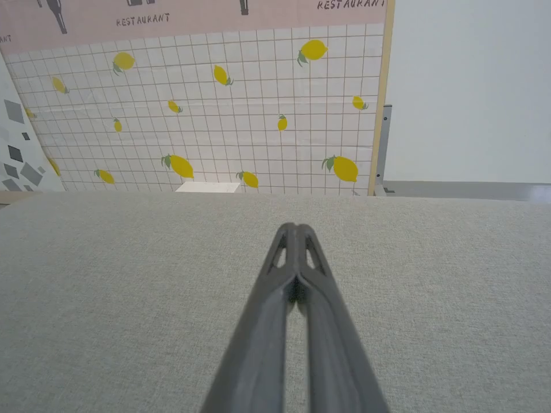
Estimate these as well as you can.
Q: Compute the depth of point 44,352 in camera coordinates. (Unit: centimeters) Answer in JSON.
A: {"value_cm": 24.4}
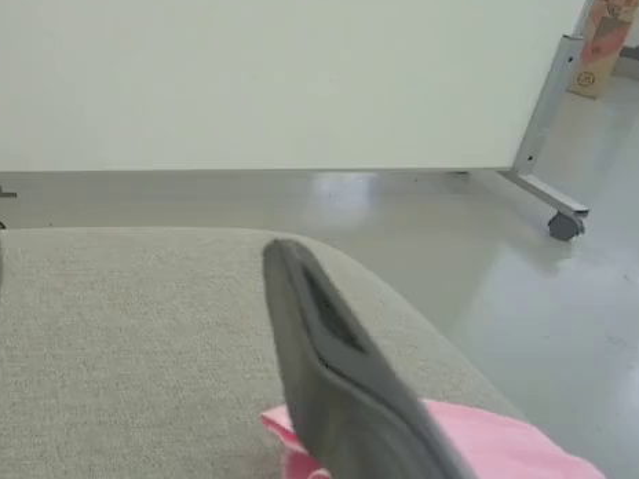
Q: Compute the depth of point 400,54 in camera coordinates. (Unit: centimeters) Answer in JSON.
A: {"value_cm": 130.5}
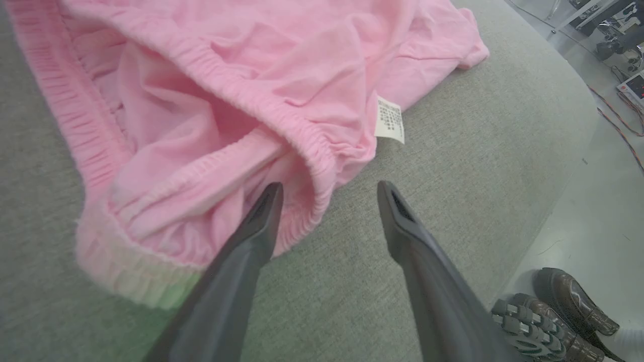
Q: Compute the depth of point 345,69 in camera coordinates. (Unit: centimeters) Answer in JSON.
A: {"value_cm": 12.2}
